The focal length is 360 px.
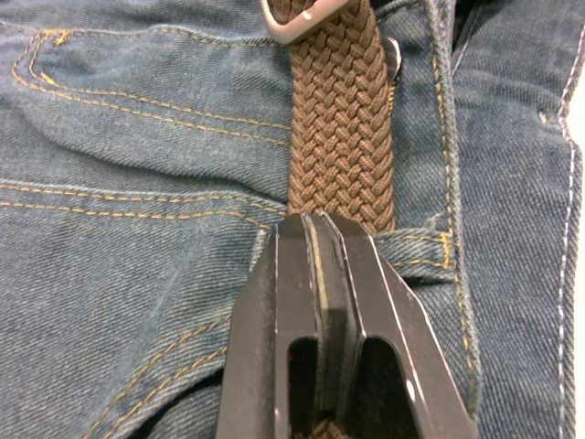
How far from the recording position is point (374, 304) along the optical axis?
0.059 metres

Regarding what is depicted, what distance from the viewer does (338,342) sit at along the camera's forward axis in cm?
6.0

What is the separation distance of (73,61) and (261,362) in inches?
6.11

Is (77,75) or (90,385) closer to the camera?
(90,385)

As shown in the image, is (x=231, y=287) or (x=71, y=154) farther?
(x=71, y=154)

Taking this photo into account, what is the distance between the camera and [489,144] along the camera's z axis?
106 mm

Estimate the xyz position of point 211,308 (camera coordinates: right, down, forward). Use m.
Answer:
(-0.020, 0.022, 0.089)

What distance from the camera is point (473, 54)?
0.124 metres

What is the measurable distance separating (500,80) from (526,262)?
63 mm

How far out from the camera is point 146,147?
0.119 metres

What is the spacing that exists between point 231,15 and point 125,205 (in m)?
0.087

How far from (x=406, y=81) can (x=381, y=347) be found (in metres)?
0.082

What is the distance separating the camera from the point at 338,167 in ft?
0.311

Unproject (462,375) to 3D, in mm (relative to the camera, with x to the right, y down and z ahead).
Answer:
(36, 33, 75)

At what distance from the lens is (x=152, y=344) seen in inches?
3.26

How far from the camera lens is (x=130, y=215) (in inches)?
4.43

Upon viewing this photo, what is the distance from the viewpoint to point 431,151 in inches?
3.94

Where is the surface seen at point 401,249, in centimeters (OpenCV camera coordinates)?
(2.5, 0.7, 8.1)

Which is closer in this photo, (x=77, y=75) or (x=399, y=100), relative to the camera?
(x=399, y=100)

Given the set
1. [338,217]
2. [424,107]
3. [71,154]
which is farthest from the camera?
[71,154]

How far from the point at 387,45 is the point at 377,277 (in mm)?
78

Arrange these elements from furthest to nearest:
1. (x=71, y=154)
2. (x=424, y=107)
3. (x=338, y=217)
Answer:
(x=71, y=154) → (x=424, y=107) → (x=338, y=217)

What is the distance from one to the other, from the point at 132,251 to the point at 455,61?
0.400 ft
